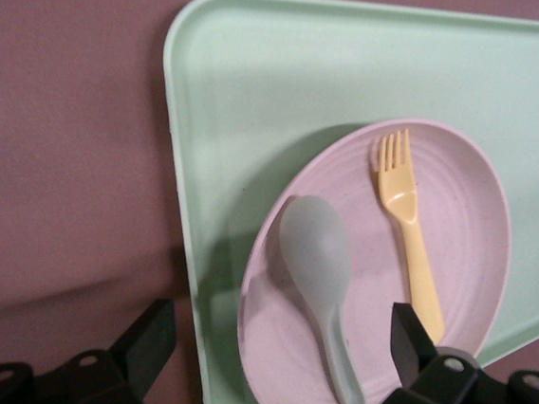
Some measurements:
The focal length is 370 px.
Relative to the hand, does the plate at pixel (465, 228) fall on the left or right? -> The answer is right.
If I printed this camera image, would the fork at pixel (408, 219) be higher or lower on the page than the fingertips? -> In the camera image, the fork at pixel (408, 219) appears higher than the fingertips.
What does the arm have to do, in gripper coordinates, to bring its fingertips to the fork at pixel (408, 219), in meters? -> It's 0.074 m right, 0.034 m up and 0.068 m forward in the gripper's frame.
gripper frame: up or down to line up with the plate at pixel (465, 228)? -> Move up.
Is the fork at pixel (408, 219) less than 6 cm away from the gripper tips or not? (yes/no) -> no
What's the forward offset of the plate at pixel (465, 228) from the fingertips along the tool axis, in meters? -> The plate at pixel (465, 228) is 0.104 m ahead.
